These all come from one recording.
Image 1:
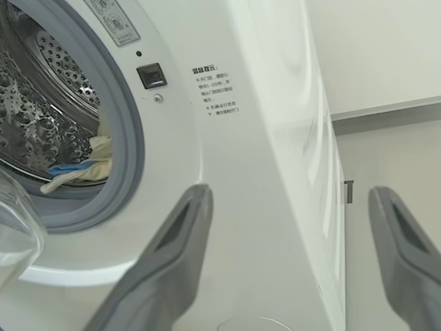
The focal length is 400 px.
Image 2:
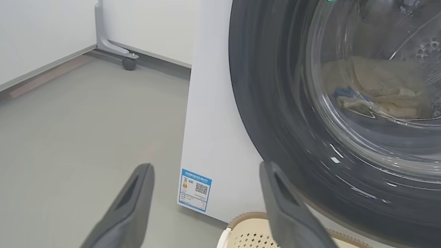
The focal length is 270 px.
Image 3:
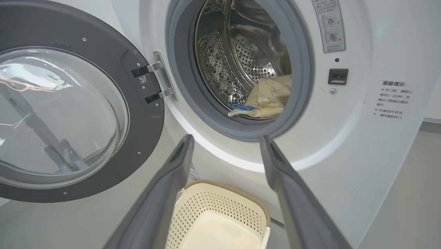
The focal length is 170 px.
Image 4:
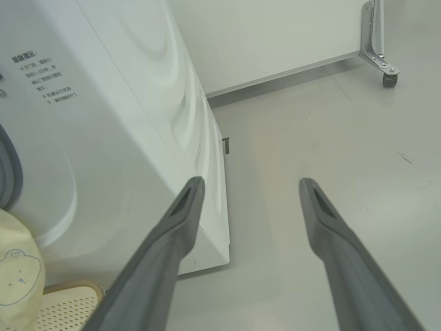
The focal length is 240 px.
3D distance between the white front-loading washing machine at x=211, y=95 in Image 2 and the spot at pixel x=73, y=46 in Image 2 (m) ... 0.825
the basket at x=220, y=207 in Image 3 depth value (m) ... 0.512
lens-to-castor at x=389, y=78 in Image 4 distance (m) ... 0.693
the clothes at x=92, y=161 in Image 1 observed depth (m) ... 0.560
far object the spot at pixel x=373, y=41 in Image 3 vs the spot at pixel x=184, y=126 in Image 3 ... spot at pixel x=184, y=126 in Image 3
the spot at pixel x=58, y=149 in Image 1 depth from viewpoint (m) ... 0.705
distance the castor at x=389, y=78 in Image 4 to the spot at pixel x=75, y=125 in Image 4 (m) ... 0.826
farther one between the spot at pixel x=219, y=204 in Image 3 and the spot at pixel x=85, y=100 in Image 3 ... spot at pixel x=219, y=204 in Image 3
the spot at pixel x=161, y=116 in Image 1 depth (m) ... 0.371
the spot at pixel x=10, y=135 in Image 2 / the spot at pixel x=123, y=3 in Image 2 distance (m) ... 0.632
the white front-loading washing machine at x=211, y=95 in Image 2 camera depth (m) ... 0.417
